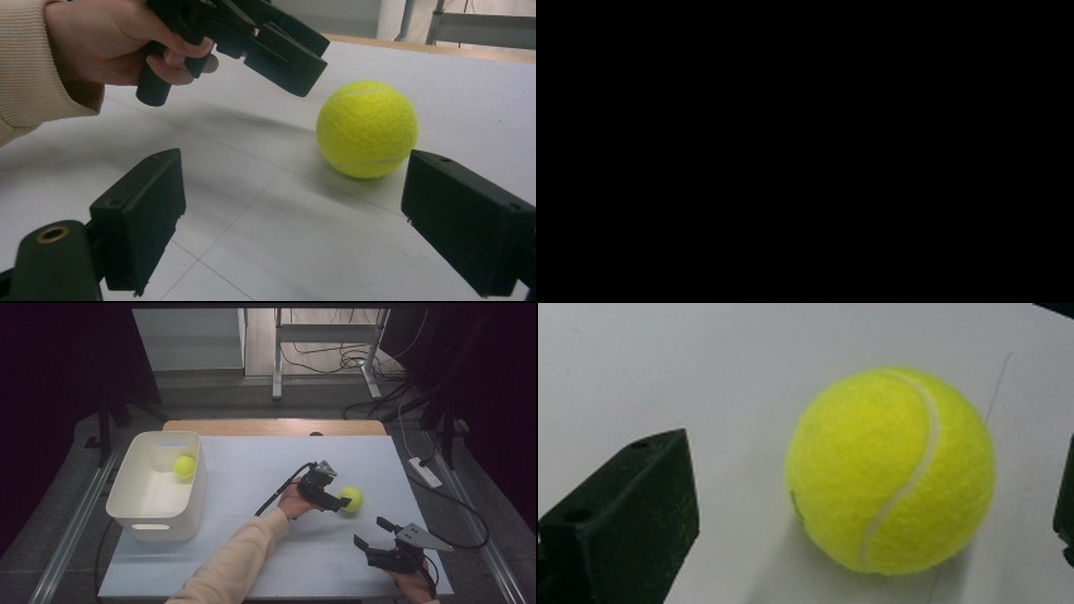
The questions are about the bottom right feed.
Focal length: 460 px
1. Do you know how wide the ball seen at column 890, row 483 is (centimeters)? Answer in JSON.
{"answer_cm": 6.1}
